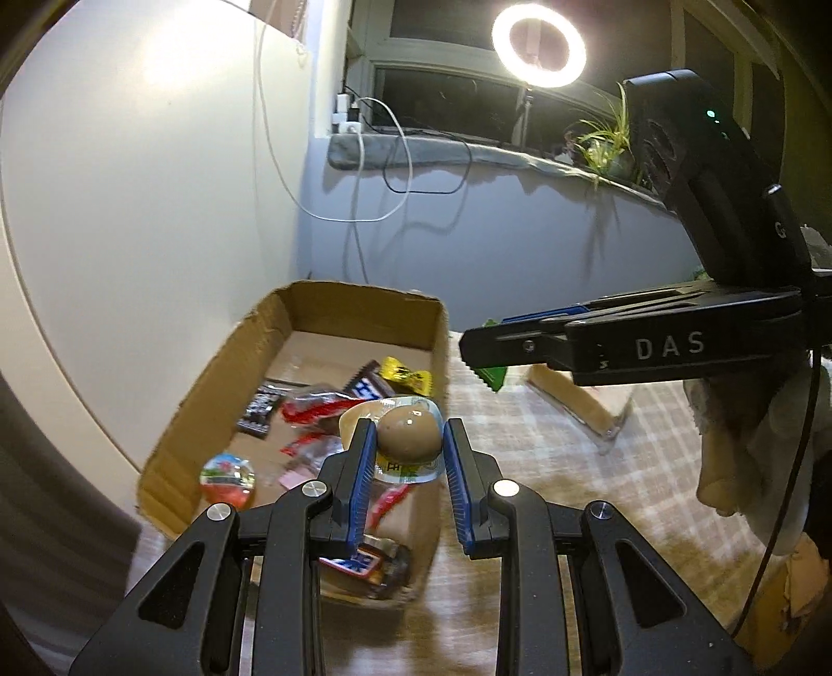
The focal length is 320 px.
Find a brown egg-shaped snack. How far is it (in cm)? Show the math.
Pixel: (408, 430)
Edges: (408, 405), (410, 463)
Size in pixels = √((410 − 408)² + (463 − 405)²) = 58 px
Physical size ≈ 2.3 cm
Distance = focal length × physical size ÷ size in pixels = 320 × 2.3 ÷ 58 = 12.7 cm
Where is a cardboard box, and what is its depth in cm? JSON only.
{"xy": [310, 332], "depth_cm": 33.5}
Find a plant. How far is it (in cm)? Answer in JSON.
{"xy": [608, 139], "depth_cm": 55.3}
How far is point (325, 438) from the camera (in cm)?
20.9
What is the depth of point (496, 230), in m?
0.687
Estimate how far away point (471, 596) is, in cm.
15.2
